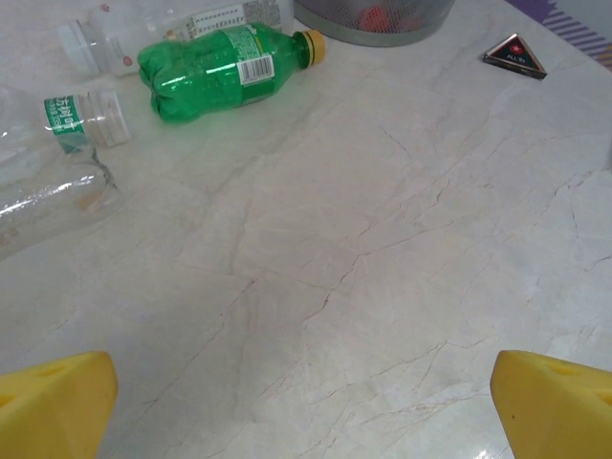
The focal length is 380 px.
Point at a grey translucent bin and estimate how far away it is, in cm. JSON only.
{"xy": [368, 23], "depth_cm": 38.0}
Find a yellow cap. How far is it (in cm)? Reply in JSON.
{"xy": [316, 40], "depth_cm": 33.7}
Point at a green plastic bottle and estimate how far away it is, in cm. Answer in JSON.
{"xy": [232, 67], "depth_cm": 29.4}
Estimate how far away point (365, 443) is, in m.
0.229
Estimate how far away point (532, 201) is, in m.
0.329
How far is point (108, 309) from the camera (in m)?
0.249
